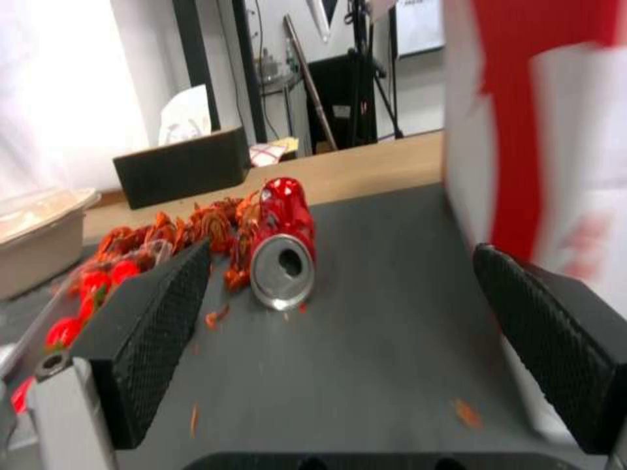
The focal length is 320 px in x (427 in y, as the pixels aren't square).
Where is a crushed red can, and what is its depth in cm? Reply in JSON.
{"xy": [285, 244], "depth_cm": 25.7}
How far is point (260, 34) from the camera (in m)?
2.417
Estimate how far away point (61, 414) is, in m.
0.059
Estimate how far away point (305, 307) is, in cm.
27.2
